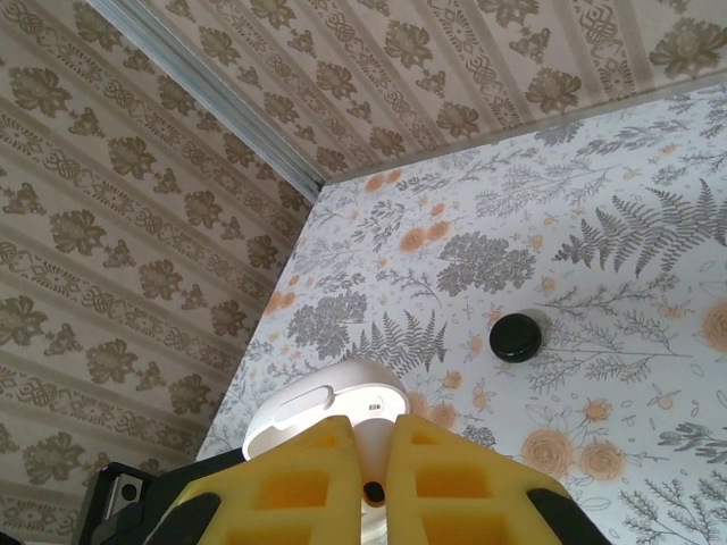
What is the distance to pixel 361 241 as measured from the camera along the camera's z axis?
68.8 centimetres

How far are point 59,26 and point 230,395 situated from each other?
0.587 metres

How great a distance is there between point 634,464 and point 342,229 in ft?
1.722

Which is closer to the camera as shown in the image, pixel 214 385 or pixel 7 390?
pixel 7 390

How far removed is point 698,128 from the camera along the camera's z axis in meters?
0.432

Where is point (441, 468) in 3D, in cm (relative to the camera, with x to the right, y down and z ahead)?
(1.2, 3.1, 7.1)

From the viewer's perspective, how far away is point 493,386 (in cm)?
42.5

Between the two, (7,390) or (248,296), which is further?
(248,296)

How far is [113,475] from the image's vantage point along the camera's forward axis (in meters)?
0.159

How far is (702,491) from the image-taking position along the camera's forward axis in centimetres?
29.2

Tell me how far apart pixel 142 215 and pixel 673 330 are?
0.702m

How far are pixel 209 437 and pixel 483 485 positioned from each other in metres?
0.687

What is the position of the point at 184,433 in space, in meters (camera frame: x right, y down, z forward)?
(-0.301, 0.266, 0.727)

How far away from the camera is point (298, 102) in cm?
74.7

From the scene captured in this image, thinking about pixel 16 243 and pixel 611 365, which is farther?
pixel 16 243

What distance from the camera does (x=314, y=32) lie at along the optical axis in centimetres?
61.4

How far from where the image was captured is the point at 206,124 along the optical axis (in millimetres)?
775
